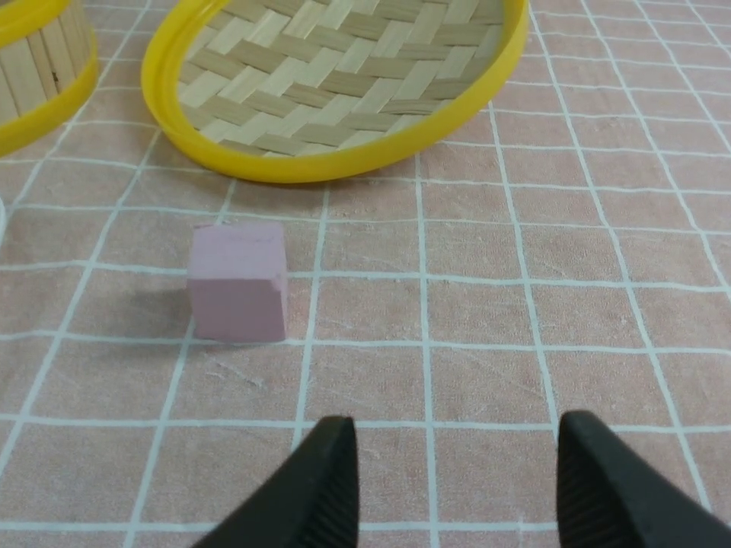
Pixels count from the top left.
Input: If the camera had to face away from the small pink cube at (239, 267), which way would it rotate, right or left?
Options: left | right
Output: right
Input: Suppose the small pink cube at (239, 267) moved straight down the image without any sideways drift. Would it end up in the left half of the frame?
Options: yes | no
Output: yes
